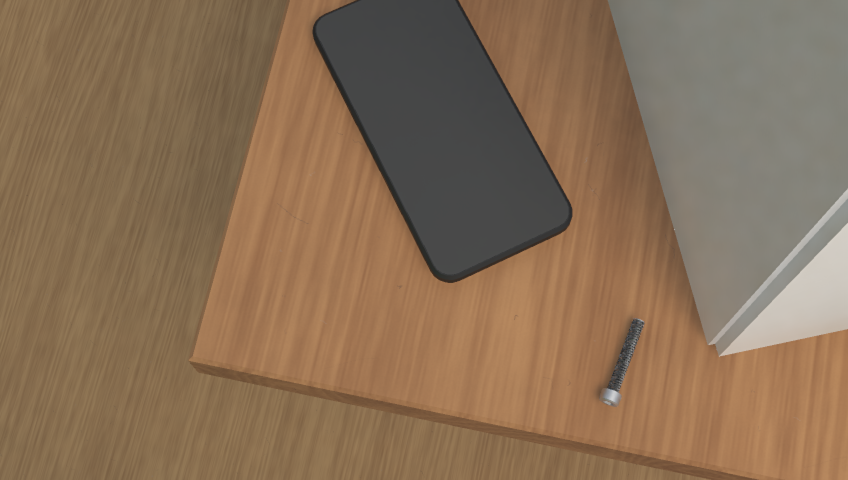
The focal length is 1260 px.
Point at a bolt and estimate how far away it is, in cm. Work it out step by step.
Pixel: (622, 365)
Edges: (607, 404), (639, 319)
Apparent span = sqrt((639 - 607)^2 + (404 - 319)^2) = 91 px
Real span: about 4.2 cm
Depth = focal length * real span / apparent span = 1260 * 4.2 / 91 = 58.2 cm
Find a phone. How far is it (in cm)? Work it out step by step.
Pixel: (442, 132)
Edges: (373, 158), (507, 91)
Apparent span = sqrt((507 - 373)^2 + (158 - 91)^2) = 150 px
Real span: about 7.3 cm
Depth = focal length * real span / apparent span = 1260 * 7.3 / 150 = 61.3 cm
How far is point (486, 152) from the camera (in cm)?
59.6
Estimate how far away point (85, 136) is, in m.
1.36
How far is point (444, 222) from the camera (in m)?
0.59
